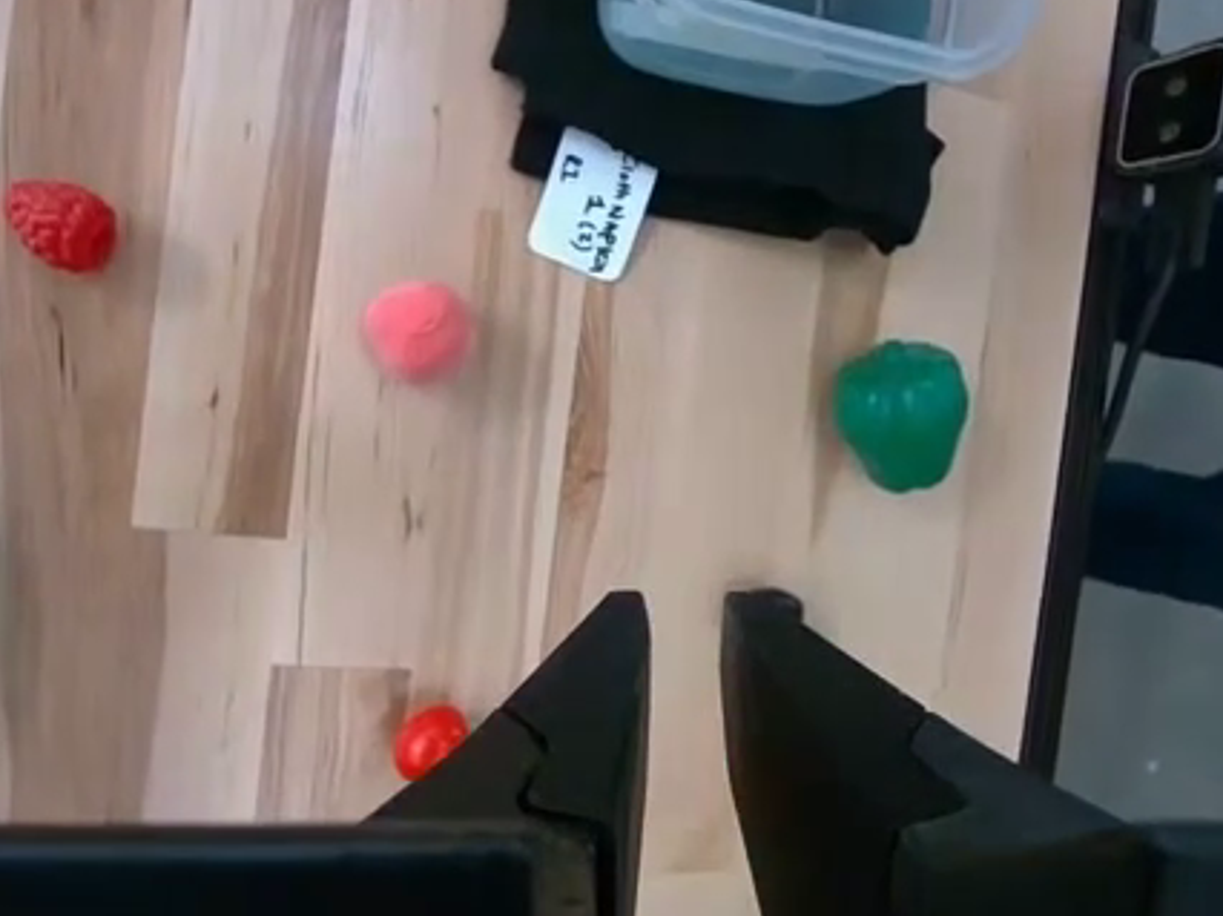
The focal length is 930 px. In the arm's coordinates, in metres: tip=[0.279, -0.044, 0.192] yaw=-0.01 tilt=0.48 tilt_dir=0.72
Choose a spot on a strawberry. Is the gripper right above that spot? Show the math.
Strawberry: pixel (64, 222)
Spot straight below the gripper: (417, 515)
Error right in the image ≈ -0.097 m
Error up in the image ≈ 0.083 m
Image right, in the arm's axes = (cos(yaw), sin(yaw)) = (cos(-0.01), sin(-0.01)) = (1.000, -0.010)
Image up, in the arm's axes = (-sin(yaw), cos(yaw)) = (0.010, 1.000)
Move = error right × image right + error up × image up = -0.097 × (1.000, -0.010) + 0.083 × (0.010, 1.000) = (-0.096, 0.084) m
Target = tip + move = (0.279, -0.044) + (-0.096, 0.084) = (0.183, 0.040) m
Length of the move = √((-0.096)² + 0.084²) = 0.128 m
Lined up (within 0.02 m)? 0.128 ≥ 0.02, so no
